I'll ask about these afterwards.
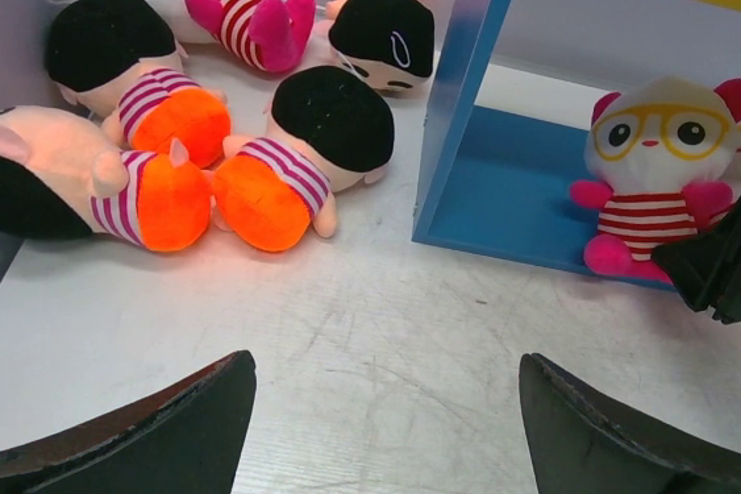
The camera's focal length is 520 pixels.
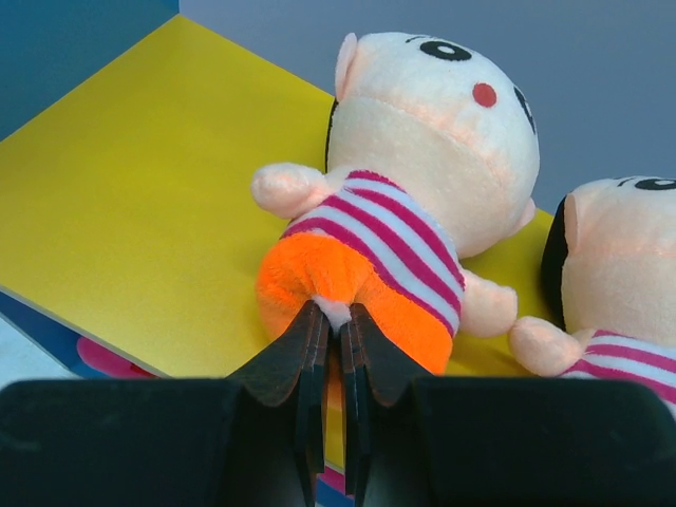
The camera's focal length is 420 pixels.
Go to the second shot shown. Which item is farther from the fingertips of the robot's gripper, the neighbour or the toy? The neighbour.
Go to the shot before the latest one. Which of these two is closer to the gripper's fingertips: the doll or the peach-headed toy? The peach-headed toy.
